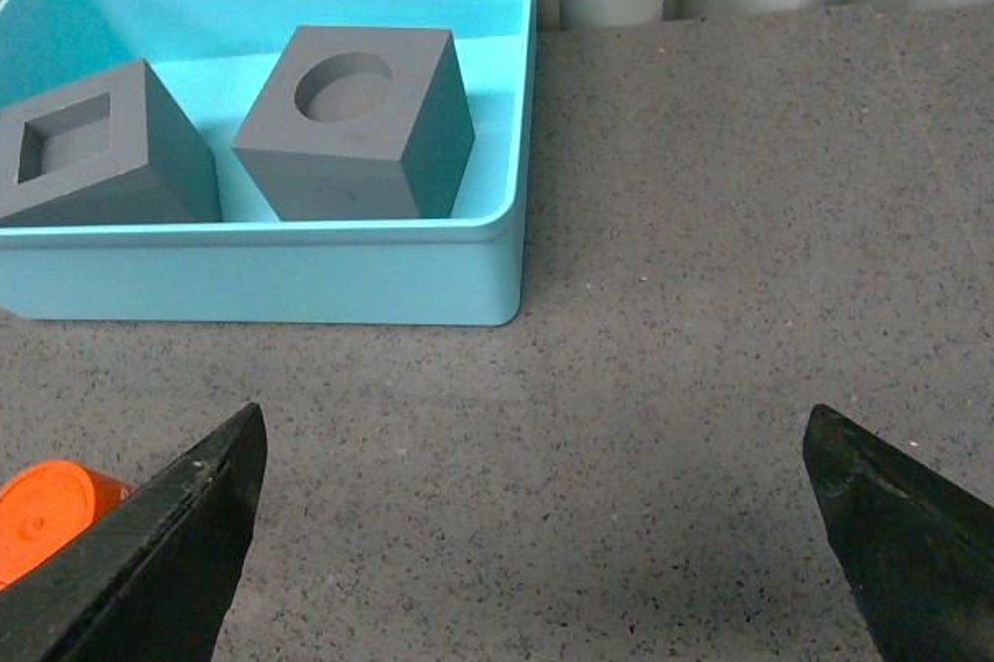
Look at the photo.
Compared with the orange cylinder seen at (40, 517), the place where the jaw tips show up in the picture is higher.
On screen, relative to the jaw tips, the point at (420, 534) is lower.
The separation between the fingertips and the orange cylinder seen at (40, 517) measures 21.6 cm.
